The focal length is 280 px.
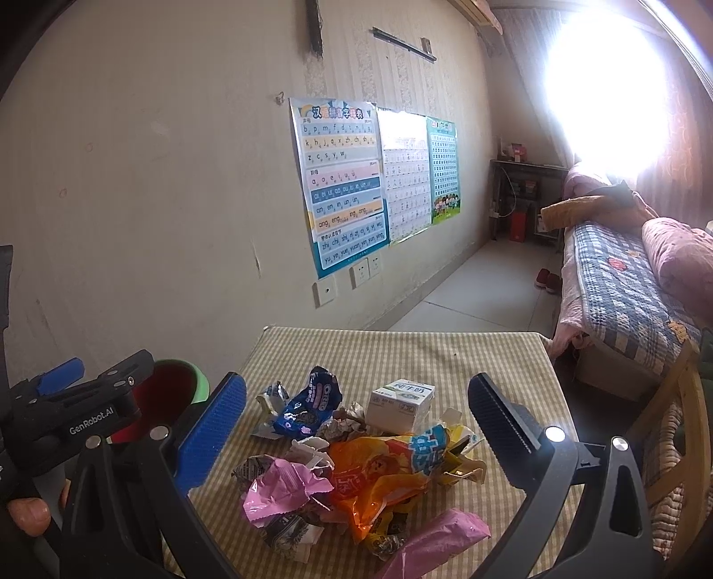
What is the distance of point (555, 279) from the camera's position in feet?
4.379

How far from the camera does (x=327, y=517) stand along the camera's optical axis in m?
0.201

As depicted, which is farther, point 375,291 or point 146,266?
point 375,291

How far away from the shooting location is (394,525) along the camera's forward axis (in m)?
0.195

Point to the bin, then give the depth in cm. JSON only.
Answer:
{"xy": [178, 388], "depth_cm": 45.9}

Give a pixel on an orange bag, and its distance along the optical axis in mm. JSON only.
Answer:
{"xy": [379, 481], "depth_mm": 203}

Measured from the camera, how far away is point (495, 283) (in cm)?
155.1

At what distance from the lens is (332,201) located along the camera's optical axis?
84.9cm

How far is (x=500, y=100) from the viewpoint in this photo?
6.006 feet

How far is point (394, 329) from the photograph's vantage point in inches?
49.83

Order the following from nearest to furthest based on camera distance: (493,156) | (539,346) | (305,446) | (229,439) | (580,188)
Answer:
1. (305,446)
2. (229,439)
3. (539,346)
4. (580,188)
5. (493,156)

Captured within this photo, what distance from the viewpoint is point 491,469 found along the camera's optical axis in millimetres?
246

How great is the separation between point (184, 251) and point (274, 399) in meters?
0.437

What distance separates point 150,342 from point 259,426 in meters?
0.428

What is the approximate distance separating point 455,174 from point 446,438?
1619 millimetres

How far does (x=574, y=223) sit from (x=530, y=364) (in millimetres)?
1221

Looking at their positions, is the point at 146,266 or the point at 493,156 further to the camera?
the point at 493,156

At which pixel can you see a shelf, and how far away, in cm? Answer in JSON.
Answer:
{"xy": [526, 196], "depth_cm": 201.5}

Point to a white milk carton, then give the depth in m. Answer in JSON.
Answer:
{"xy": [401, 403], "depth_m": 0.258}

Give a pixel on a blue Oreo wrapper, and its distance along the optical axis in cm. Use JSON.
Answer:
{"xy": [312, 403], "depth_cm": 35.2}

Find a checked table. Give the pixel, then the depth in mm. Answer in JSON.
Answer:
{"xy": [401, 352], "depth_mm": 458}

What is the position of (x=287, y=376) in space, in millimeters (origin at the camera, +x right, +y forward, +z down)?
(-116, 434, 125)

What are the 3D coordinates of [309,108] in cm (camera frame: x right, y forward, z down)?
(-14.4, 66.9, -57.8)
